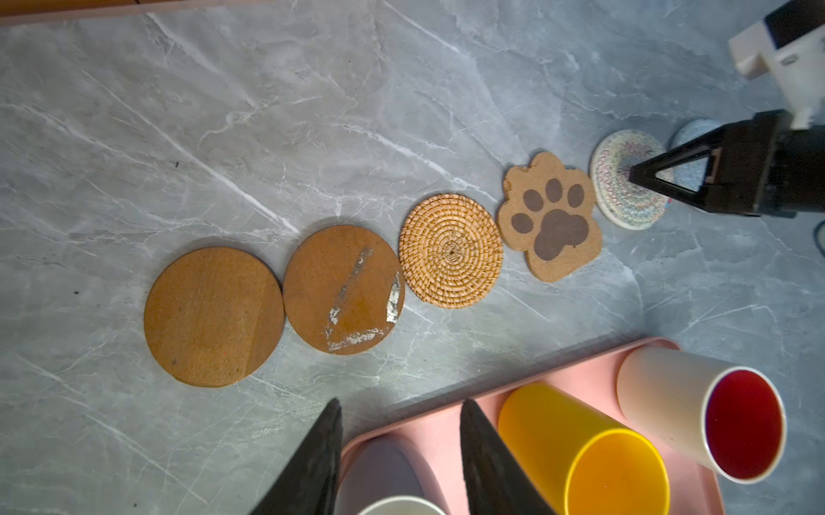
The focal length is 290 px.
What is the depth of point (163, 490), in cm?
23.9
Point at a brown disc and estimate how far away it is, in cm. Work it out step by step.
Pixel: (213, 315)
Endpoints: (166, 268), (261, 363)
Span in the image = sqrt((261 - 166)^2 + (363 - 268)^2) = 134 px
Actual span ≈ 10.8 cm
Depth = focal length * actual span / span in the image = 290 * 10.8 / 134 = 23.4 cm
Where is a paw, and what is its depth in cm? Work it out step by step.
Pixel: (548, 226)
Endpoints: (526, 167), (576, 269)
Span in the image = sqrt((576 - 526)^2 + (269 - 167)^2) = 114 px
Actual span ≈ 11.3 cm
Depth = focal length * actual span / span in the image = 290 * 11.3 / 114 = 28.7 cm
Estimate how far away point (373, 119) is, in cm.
28.8
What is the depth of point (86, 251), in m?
0.24
